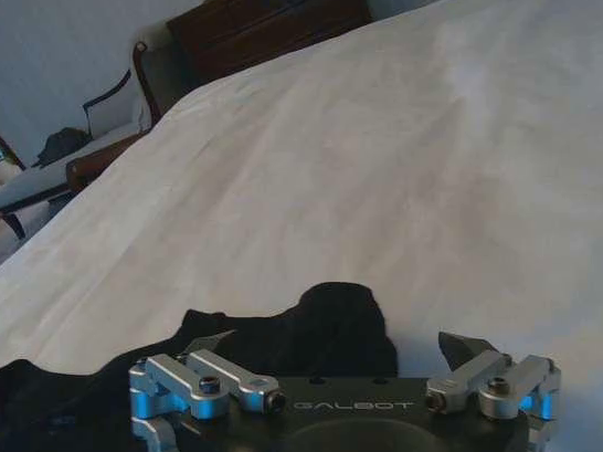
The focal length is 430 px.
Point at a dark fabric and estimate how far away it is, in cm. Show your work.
Position in the image: (69, 140)
Opposite edges: (39, 154), (85, 133)
Apparent span = sqrt((85 - 39)**2 + (154 - 133)**2) = 51 px
Real span ~ 38.5 cm
Distance = focal length * real span / apparent span = 430 * 38.5 / 51 = 324.6 cm
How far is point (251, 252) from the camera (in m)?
0.38
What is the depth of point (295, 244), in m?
0.36
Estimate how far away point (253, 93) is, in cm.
91.2
